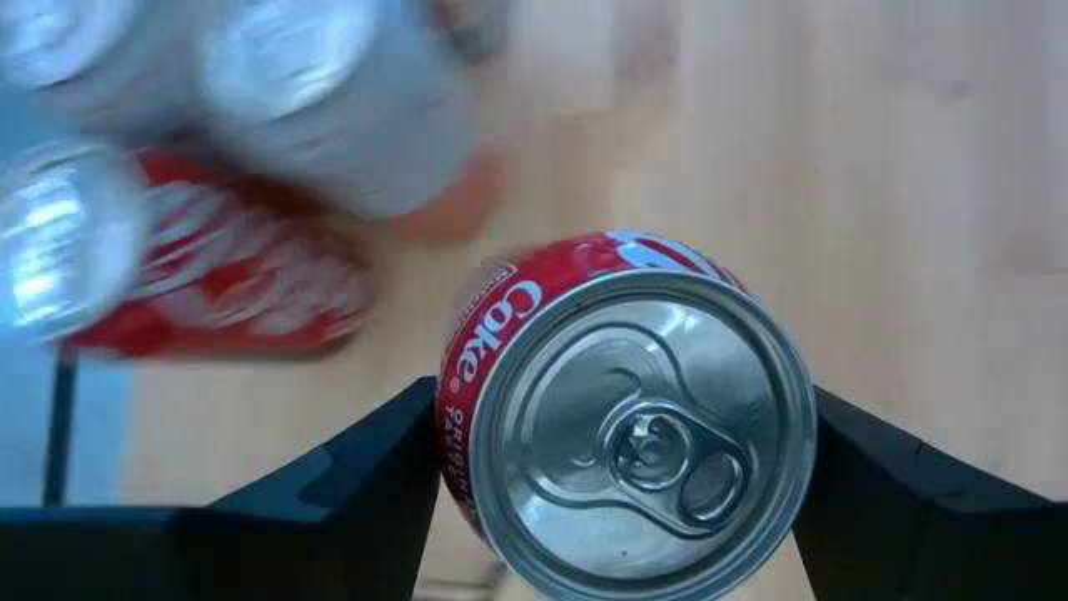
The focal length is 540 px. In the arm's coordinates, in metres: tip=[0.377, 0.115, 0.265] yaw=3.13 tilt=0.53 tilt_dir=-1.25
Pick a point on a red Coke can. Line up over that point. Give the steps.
Red Coke can: pixel (626, 424)
Going straight down, the gripper lands at: (588, 400)
Gap right in the picture ≈ 0.008 m
Gap up in the picture ≈ -0.003 m
Picture right, in the arm's axes = (cos(yaw), sin(yaw)) = (cos(3.13), sin(3.13)) = (-1.000, 0.012)
Picture up, in the arm's axes = (-sin(yaw), cos(yaw)) = (-0.012, -1.000)
Move = gap right · picture right + gap up · picture up = 0.008 · (-1.000, 0.012) + (-0.003) · (-0.012, -1.000) = (-0.008, 0.003) m
New position = tip + move = (0.377, 0.115) + (-0.008, 0.003) = (0.369, 0.118) m
Distance to move = √((-0.008)² + 0.003²) = 0.009 m
Lined up already (within 0.02 m)? 0.009 < 0.02, so yes
